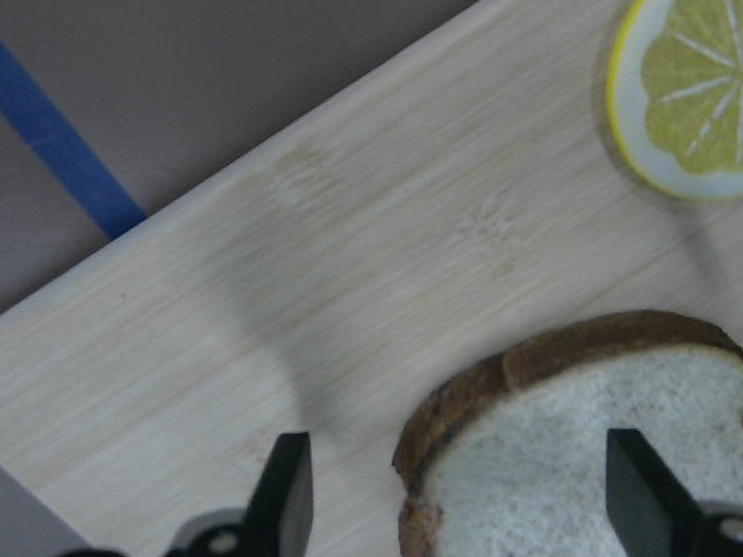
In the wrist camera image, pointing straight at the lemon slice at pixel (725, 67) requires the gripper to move up.
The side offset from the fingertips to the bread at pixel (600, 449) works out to 4 cm to the right.
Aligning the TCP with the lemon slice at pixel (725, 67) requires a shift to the right.
